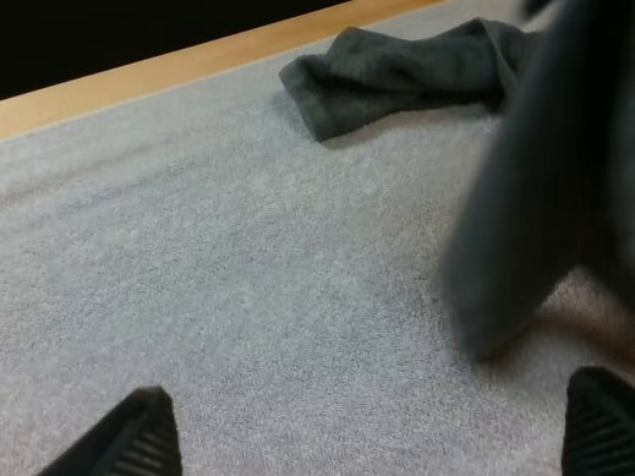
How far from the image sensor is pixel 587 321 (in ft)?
1.530

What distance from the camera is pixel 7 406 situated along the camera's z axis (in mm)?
430

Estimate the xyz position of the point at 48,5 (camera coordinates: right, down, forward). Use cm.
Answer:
(-27.9, -24.2, 79.2)

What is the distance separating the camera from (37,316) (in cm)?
47.7

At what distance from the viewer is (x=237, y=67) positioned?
67.5cm

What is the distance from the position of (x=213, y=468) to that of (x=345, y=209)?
8.47 inches

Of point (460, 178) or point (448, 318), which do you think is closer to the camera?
point (448, 318)

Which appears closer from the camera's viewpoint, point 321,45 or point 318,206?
point 318,206

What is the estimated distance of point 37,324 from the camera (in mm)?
472

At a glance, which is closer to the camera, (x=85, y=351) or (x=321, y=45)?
(x=85, y=351)

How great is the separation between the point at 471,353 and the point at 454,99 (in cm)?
26.3

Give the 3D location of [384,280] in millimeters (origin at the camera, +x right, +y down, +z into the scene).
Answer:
(45, 29, 493)

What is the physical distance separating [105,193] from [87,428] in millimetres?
197

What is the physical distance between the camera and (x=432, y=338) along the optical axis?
459 millimetres

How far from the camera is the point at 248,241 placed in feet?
1.708

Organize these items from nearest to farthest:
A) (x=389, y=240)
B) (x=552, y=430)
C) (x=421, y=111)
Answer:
(x=552, y=430), (x=389, y=240), (x=421, y=111)

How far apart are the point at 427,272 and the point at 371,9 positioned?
1.198 ft

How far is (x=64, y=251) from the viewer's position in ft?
1.692

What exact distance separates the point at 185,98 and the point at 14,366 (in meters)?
0.282

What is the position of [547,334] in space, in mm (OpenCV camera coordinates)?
(143, 60, 459)

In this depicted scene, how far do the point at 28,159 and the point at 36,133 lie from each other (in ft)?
0.104

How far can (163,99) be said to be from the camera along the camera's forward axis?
641mm

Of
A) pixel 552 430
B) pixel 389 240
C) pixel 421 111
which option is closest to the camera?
pixel 552 430
